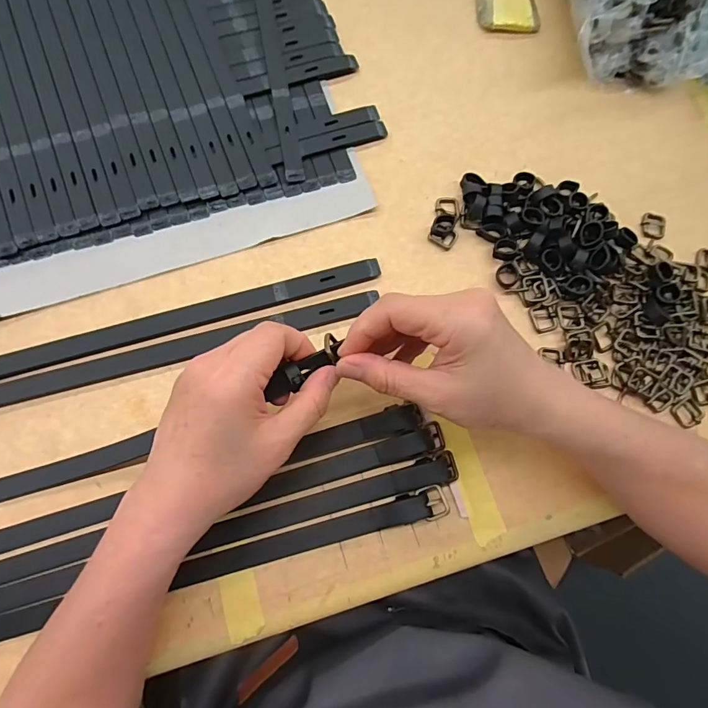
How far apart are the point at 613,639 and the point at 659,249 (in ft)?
2.266

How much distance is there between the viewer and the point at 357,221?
14.31 inches

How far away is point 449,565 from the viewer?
0.998 ft

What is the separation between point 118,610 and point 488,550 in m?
0.235

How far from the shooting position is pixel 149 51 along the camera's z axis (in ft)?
1.226

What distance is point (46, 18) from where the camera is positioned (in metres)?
0.374

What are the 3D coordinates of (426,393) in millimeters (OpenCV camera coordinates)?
(42, 23, 254)

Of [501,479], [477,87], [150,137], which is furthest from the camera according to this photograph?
[477,87]

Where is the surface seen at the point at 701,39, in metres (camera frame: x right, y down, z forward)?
(0.308, -0.279, 0.394)

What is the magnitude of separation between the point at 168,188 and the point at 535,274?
309 mm

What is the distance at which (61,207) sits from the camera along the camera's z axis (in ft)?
1.094

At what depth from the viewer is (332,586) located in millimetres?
292

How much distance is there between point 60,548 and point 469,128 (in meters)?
0.466

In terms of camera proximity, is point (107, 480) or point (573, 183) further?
point (573, 183)

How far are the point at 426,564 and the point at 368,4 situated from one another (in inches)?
19.68

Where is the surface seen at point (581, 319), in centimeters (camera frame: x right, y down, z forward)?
(18.3, -2.8, 35.5)

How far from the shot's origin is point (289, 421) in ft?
0.804

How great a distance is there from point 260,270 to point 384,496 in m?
0.198

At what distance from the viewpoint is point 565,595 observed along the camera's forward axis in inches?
31.21

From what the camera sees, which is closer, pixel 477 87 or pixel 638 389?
pixel 638 389

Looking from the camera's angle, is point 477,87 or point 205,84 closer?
point 205,84

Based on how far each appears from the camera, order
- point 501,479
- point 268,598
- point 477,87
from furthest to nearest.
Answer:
point 477,87 > point 501,479 > point 268,598

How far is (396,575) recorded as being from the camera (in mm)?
299
